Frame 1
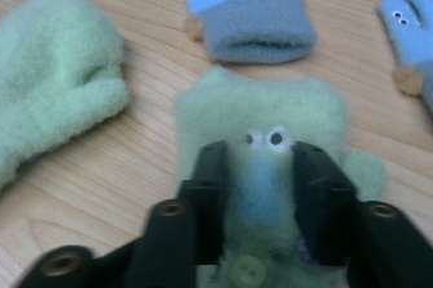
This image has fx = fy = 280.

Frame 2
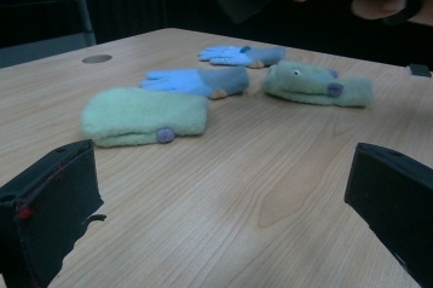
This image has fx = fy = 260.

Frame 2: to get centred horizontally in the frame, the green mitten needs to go right.
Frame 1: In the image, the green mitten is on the left.
